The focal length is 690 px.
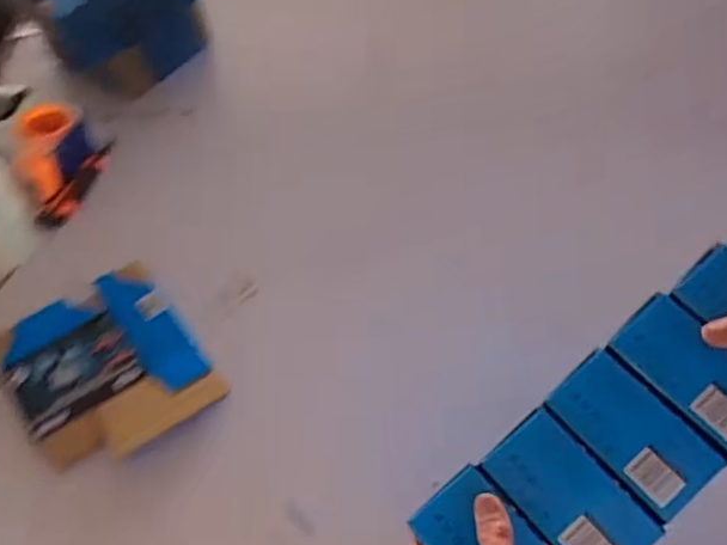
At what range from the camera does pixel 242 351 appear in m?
0.97

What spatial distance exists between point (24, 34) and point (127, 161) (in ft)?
1.23

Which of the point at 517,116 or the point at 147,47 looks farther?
the point at 517,116

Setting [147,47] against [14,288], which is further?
[147,47]

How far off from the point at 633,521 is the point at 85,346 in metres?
0.61

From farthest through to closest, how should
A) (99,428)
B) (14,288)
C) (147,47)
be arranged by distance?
(147,47)
(14,288)
(99,428)

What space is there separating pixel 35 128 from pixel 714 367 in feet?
2.97

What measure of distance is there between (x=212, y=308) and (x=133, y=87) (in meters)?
0.50

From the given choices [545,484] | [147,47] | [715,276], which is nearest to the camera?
[545,484]

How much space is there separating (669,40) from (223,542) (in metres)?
1.34

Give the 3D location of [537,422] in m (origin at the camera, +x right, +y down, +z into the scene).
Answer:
(0.131, 0.114, 0.537)

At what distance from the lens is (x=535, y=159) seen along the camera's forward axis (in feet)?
4.76

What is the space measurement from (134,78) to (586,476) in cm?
99.2

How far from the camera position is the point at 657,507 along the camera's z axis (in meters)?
0.52

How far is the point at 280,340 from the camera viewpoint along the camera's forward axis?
965 mm

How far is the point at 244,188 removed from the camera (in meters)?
0.78

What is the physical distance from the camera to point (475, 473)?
525 millimetres

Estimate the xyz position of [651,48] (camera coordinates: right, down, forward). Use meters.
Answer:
(0.588, -0.461, 1.481)

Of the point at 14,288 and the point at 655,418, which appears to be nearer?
the point at 655,418

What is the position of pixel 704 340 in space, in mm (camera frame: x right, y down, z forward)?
(265, 53, 561)

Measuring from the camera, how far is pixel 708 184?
1.57 metres

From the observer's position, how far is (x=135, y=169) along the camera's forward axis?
3.357ft

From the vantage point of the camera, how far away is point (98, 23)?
1046 millimetres
